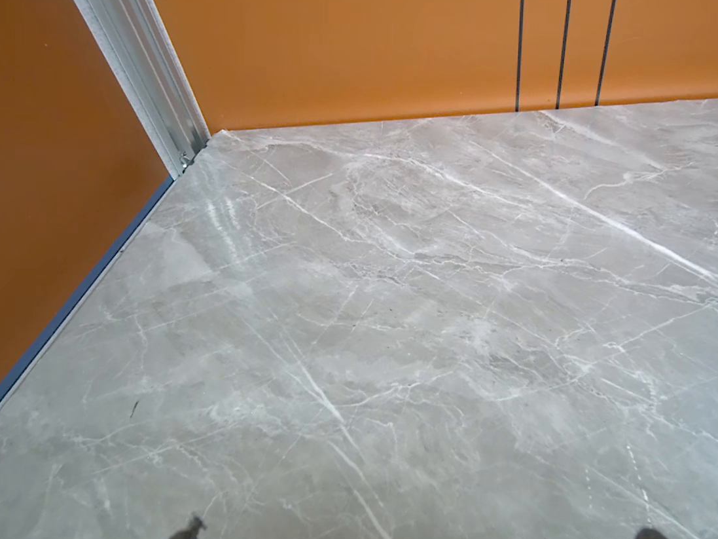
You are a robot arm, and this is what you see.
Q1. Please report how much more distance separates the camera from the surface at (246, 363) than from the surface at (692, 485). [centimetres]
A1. 9.5 centimetres

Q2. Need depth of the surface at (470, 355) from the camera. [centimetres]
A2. 21.3 centimetres

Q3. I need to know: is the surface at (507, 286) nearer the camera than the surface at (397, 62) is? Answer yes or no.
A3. Yes

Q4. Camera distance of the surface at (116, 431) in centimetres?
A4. 23.0 centimetres

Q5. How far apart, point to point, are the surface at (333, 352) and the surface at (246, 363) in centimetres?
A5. 4.7 centimetres

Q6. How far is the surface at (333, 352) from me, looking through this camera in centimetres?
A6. 23.5 centimetres

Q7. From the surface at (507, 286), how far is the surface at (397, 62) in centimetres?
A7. 26.2 centimetres

